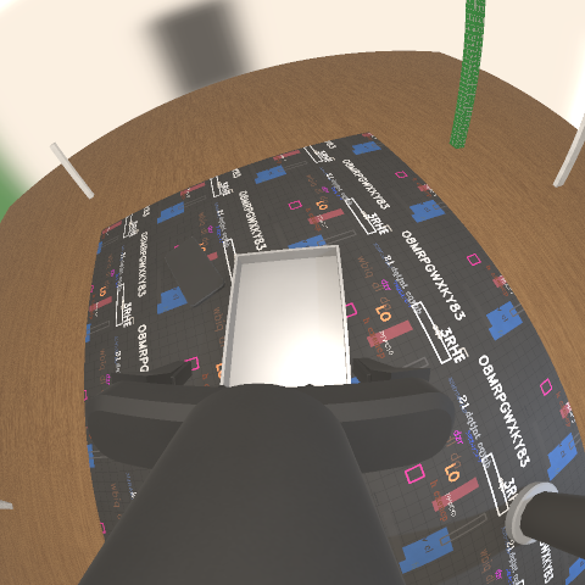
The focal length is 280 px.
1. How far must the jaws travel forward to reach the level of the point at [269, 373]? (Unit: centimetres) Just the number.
18.7
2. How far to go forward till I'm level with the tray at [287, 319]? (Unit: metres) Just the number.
0.225
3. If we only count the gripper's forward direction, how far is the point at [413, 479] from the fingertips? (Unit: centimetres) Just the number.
7.8
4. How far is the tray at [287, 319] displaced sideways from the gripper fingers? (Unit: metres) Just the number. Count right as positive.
0.015
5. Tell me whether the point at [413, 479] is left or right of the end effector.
right
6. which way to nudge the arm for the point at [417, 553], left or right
right
